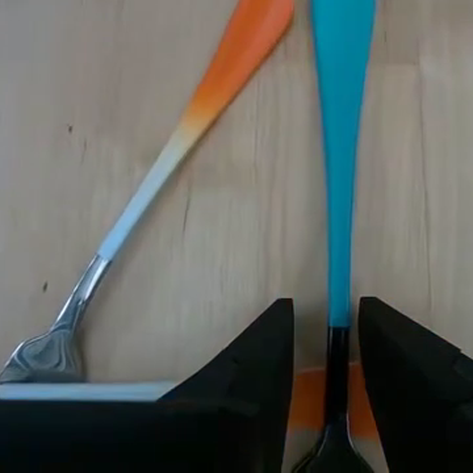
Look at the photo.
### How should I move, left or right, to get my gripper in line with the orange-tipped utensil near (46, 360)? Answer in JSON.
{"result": "left"}

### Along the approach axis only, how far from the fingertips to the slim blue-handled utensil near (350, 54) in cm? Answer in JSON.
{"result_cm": 4.0}

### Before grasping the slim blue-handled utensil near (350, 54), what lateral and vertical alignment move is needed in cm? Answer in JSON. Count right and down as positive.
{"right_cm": 0.9, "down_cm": -6.4}

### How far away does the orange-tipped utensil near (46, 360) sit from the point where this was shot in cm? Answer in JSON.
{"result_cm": 10.9}

